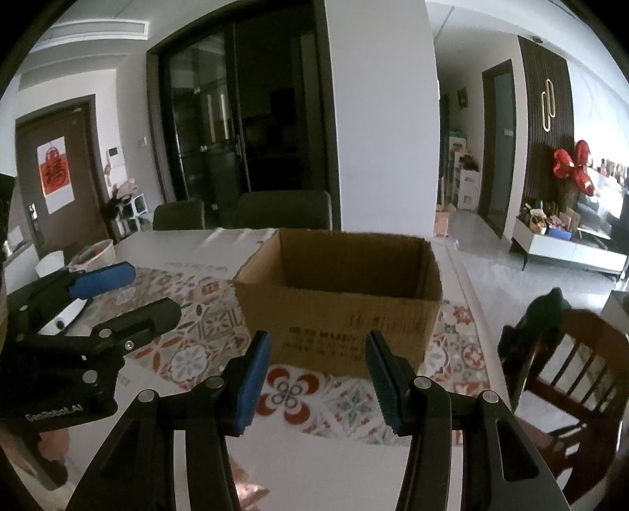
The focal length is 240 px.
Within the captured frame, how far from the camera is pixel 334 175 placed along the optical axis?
137.0cm

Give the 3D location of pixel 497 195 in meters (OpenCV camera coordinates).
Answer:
(2.274, -0.951, 2.355)

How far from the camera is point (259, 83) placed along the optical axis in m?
1.260

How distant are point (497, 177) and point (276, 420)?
339.7 centimetres

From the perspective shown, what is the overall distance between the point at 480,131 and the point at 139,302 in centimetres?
389.7

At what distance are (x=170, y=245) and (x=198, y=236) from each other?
115mm

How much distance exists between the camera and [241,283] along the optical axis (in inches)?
10.43

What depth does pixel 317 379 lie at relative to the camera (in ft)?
1.038

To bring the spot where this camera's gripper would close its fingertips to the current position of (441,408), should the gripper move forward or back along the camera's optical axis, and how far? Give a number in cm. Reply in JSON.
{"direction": "back", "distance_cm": 7.2}

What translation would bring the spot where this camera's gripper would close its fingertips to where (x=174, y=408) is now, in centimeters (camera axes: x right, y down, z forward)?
(-5.2, 1.2, -6.4)

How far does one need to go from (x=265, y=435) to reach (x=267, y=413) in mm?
32

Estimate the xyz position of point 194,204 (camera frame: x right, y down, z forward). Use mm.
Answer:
(-514, -277, 887)

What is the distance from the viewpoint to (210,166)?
5.440ft

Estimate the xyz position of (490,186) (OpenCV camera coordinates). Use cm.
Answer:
(236.6, -116.3, 258.2)

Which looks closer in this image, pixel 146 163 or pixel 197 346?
pixel 197 346

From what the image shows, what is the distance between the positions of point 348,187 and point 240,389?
143.7 cm

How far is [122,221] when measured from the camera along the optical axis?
1.718 metres

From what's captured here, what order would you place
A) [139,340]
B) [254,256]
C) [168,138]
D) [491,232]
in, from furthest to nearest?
[491,232] → [168,138] → [254,256] → [139,340]

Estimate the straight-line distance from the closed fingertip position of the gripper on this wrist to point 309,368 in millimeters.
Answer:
222

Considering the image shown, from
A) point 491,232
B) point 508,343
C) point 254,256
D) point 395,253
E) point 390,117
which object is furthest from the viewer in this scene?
point 491,232

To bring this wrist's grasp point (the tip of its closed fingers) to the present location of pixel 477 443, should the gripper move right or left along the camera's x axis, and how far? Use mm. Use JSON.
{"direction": "right", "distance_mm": 46}

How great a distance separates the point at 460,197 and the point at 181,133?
11.414ft

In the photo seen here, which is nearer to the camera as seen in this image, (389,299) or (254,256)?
(389,299)

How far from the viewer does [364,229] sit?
4.960 feet

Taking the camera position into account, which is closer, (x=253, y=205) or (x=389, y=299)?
(x=389, y=299)

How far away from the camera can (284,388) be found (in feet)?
1.000

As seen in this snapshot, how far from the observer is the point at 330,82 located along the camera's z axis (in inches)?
41.69
